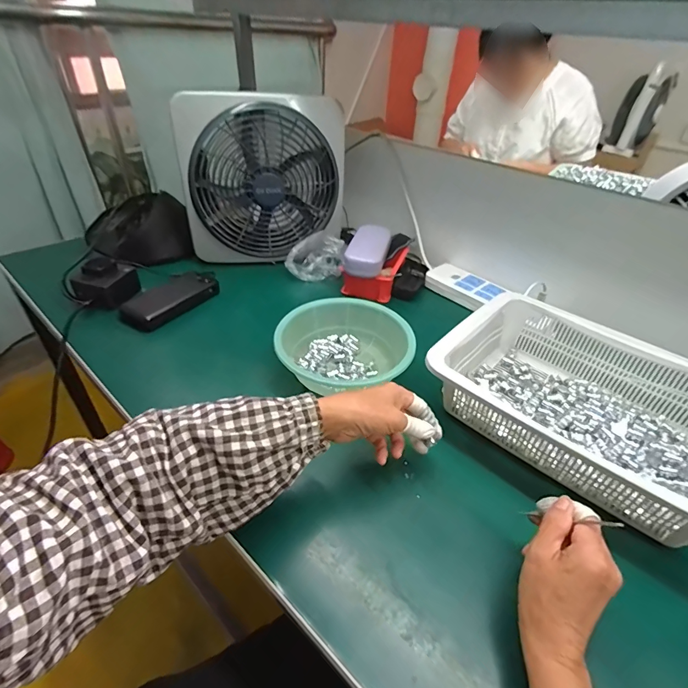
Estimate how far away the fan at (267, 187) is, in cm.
75.3
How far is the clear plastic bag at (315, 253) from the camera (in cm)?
76.5
